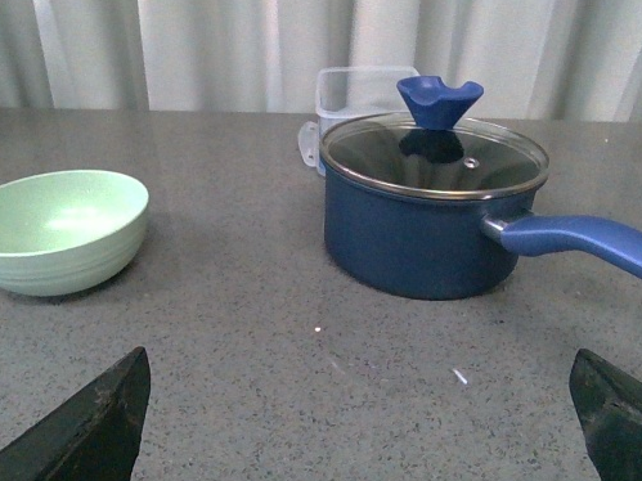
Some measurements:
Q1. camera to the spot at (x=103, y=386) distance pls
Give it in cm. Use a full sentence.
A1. The depth of the spot at (x=103, y=386) is 8.4cm.

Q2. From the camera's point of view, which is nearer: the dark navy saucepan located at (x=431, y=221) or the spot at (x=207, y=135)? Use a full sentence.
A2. Out of the dark navy saucepan located at (x=431, y=221) and the spot at (x=207, y=135), closest to the camera is the dark navy saucepan located at (x=431, y=221).

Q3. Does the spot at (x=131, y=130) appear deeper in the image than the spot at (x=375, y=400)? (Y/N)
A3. Y

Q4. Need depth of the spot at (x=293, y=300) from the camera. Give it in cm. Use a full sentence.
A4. The camera sees the spot at (x=293, y=300) at a depth of 37.6cm.

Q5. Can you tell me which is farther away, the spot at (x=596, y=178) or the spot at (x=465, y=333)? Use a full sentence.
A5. Of the spot at (x=596, y=178) and the spot at (x=465, y=333), the camera is farther from the spot at (x=596, y=178).

